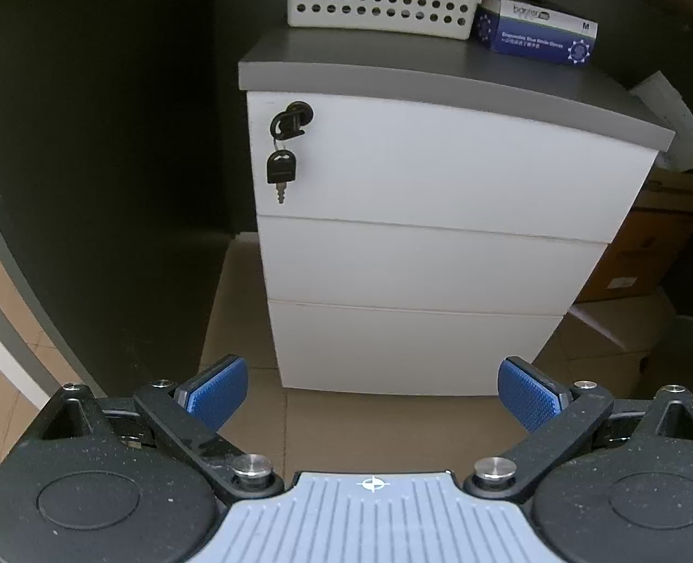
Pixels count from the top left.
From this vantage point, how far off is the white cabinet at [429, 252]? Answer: Depth: 43.8 centimeters.
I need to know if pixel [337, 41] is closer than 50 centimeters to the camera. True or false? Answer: True.
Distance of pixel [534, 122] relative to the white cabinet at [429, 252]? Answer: About 18.1 centimeters, straight-line.
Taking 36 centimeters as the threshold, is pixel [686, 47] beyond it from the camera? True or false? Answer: True.
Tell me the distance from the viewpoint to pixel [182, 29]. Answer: Looks like 49.4 centimeters.
